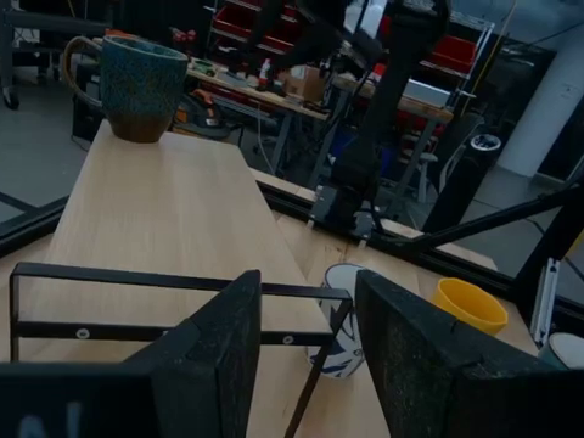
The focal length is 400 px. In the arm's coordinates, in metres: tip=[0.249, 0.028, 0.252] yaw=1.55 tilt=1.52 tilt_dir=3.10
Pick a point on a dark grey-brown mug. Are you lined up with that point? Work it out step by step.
Dark grey-brown mug: pixel (135, 85)
Spot straight below the gripper: below the picture
Error right in the picture ≈ -0.175 m
Error up in the picture ≈ 0.383 m
Picture right, in the arm's axes = (cos(yaw), sin(yaw)) = (cos(1.55), sin(1.55)) = (0.021, 1.000)
Picture up, in the arm's axes = (-sin(yaw), cos(yaw)) = (-1.000, 0.021)
Move = error right * picture right + error up * picture up = -0.175 * (0.021, 1.000) + 0.383 * (-1.000, 0.021) = (-0.387, -0.167) m
Goal = tip + move = (0.249, 0.028) + (-0.387, -0.167) = (-0.138, -0.139) m
Distance to move = sqrt((-0.387)^2 + (-0.167)^2) = 0.421 m
Lined up (within 0.02 m)? 0.421 >= 0.02, so no
